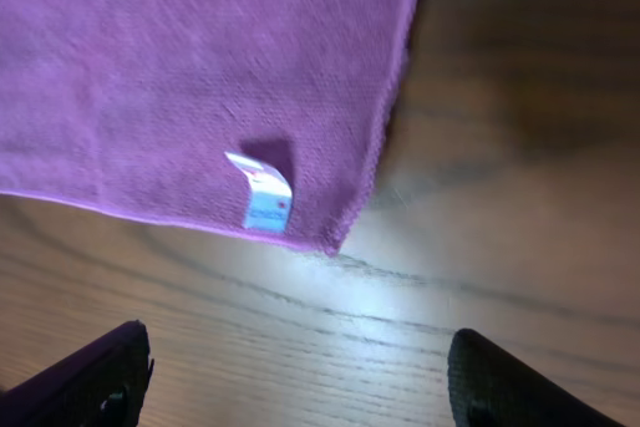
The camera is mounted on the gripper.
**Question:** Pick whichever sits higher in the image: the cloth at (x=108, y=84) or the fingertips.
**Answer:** the cloth at (x=108, y=84)

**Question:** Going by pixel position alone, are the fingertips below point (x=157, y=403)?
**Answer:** no

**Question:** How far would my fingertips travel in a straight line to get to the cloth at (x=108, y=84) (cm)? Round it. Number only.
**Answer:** 16

